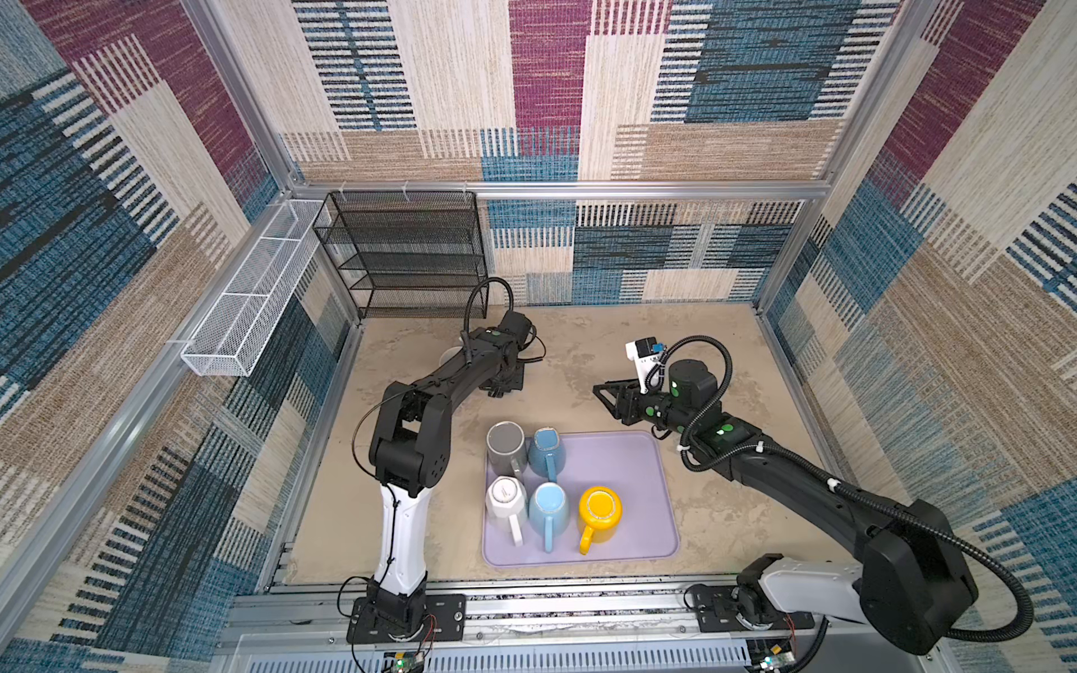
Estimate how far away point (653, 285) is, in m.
1.234
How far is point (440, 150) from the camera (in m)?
0.907
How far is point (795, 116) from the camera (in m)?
0.868
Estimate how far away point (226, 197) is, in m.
0.781
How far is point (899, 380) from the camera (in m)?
0.798
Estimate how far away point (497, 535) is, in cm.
82.4
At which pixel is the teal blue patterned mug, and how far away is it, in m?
(546, 455), 0.848 m
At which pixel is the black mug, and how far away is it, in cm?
(524, 339), 84.7 cm
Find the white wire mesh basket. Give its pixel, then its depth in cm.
(238, 327), 73.3 cm
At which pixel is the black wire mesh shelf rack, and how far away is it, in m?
(400, 254), 1.122 m
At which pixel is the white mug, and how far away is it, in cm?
(506, 503), 76.9 cm
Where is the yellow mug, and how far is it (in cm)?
(601, 508), 77.1 cm
